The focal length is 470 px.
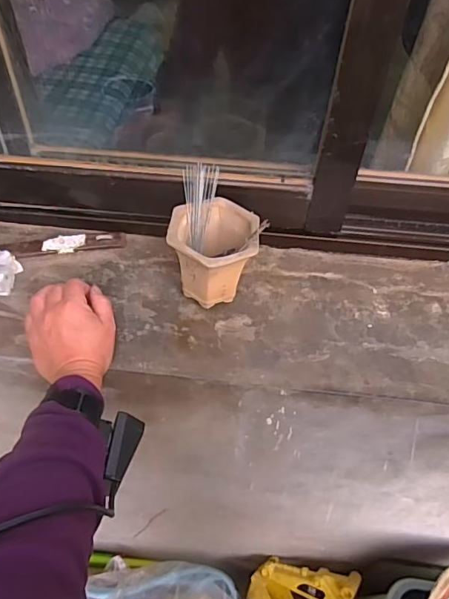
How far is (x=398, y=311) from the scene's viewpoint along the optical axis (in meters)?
0.550

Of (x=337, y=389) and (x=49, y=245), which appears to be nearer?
(x=337, y=389)

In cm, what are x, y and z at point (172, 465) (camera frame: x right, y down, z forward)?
(-7.3, 23.1, 64.8)

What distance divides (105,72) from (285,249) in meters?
1.801

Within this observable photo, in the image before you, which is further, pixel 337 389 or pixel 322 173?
pixel 322 173

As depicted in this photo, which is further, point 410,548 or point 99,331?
point 410,548

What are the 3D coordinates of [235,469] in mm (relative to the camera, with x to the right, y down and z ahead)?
(14, 228, 628)

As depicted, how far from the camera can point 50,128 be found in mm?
1705

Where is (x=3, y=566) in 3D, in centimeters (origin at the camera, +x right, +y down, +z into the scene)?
(-12.1, 14.5, 25.1)

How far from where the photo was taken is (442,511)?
26.71 inches

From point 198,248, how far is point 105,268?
12.7cm

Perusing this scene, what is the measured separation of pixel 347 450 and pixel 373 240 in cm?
26.1

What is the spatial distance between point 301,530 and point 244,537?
121mm

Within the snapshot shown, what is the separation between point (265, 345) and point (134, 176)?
247 mm

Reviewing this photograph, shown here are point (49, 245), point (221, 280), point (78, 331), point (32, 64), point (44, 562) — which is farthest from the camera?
point (32, 64)

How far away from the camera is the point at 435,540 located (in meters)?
0.778

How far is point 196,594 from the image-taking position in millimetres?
948

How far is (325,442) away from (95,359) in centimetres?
28.5

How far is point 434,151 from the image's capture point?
630mm

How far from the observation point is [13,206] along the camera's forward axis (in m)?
0.602

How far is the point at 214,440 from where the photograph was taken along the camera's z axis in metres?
0.576

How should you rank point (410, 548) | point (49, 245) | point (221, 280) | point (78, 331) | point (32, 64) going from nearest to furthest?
1. point (78, 331)
2. point (221, 280)
3. point (49, 245)
4. point (410, 548)
5. point (32, 64)

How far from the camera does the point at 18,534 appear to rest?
0.883 feet
